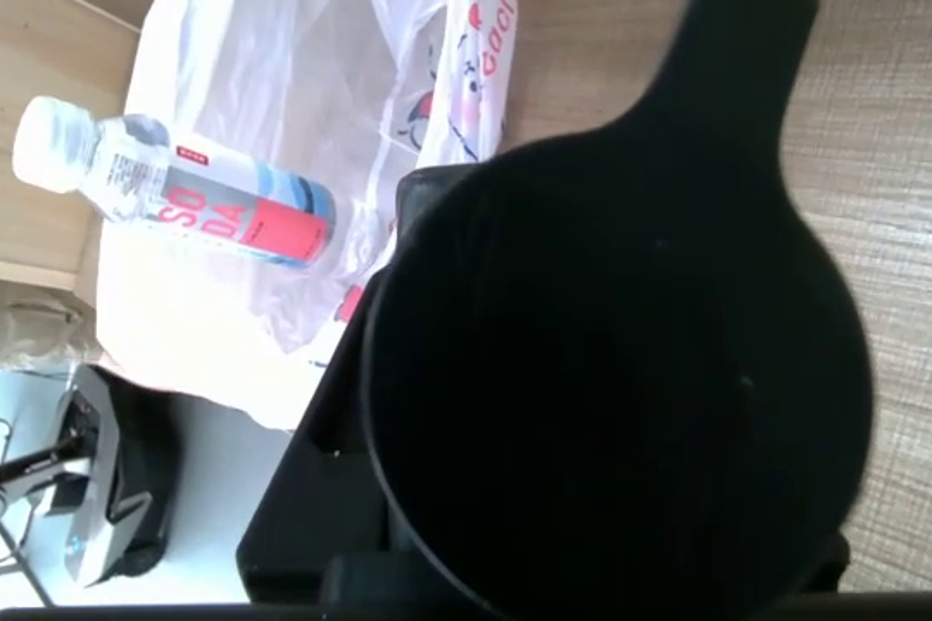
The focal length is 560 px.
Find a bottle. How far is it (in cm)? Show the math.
Position in the image: (171, 181)
Edge pixels: (181, 233), (205, 140)
Apparent span = √((205 - 181)² + (233 - 140)²) = 96 px
True span ≈ 5.0 cm
Distance = focal length × true span / apparent span = 560 × 5.0 / 96 = 29.2 cm
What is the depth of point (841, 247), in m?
0.237
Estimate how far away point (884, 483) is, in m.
0.216
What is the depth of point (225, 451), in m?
1.536
